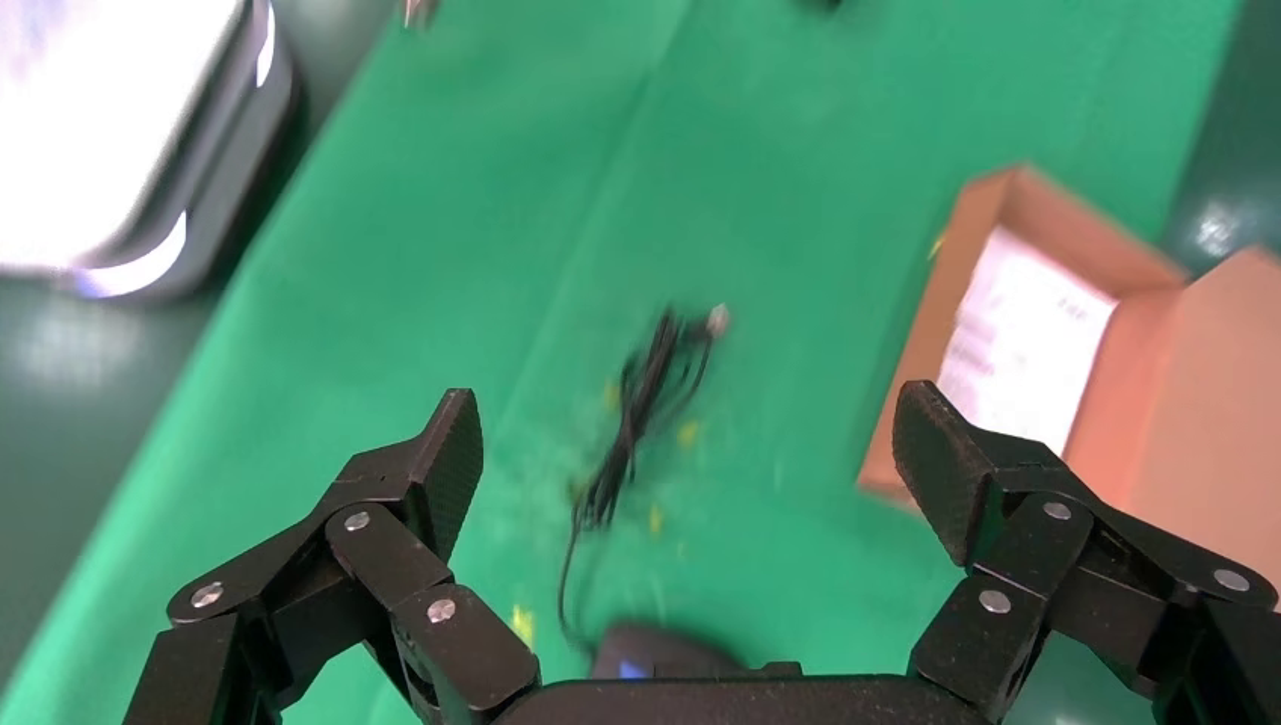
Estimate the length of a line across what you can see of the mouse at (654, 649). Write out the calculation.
Actual size ≈ 8.1 cm
Edges: (595, 650), (719, 648)
Size in the image = √((719 - 595)² + (650 - 648)²) = 124 px
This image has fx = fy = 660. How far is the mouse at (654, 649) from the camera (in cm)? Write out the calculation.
Distance = focal length × actual size / size in the image = 660 × 8.1 / 124 = 43.1 cm
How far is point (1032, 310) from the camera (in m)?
0.512
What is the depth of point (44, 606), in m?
0.311
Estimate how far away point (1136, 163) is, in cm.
55.2
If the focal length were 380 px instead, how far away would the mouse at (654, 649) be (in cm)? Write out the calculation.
Distance = focal length × actual size / size in the image = 380 × 8.1 / 124 = 24.8 cm
